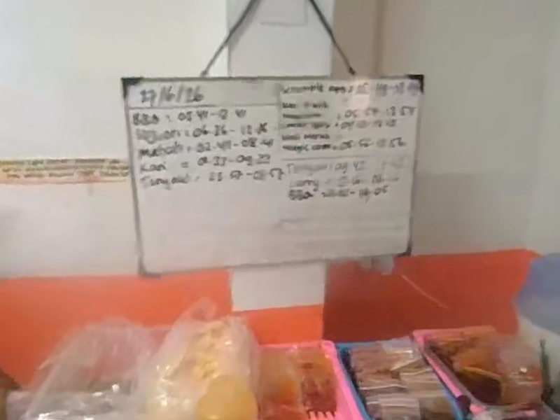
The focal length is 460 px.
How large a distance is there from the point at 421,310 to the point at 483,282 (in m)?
0.16

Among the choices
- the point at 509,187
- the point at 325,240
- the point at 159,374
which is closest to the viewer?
the point at 159,374

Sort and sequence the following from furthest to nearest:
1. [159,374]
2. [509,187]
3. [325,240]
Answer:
[509,187], [325,240], [159,374]

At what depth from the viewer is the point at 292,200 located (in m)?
0.96

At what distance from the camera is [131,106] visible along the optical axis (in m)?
0.84

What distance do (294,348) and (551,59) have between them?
0.92 metres

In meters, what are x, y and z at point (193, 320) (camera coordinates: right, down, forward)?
(-0.174, 0.224, 0.928)

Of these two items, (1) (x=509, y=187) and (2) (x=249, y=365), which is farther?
(1) (x=509, y=187)

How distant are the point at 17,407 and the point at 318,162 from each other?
68.3cm

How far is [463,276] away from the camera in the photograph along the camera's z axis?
110.1cm

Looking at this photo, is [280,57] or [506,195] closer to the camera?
[280,57]

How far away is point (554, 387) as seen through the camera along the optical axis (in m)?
0.78

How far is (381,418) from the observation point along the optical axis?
82.8cm

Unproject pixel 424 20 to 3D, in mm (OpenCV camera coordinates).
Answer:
(317, -415, 1008)

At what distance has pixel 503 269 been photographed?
1.07 m

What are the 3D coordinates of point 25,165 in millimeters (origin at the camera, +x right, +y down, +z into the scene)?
(-568, -99, 1027)

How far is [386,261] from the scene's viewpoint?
3.770ft

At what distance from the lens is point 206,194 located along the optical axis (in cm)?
91.7

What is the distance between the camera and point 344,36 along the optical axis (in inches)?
44.05

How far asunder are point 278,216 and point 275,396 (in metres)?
0.37

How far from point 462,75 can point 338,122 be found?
28.1cm

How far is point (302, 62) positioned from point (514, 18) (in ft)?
1.34

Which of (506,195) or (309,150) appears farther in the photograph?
(506,195)
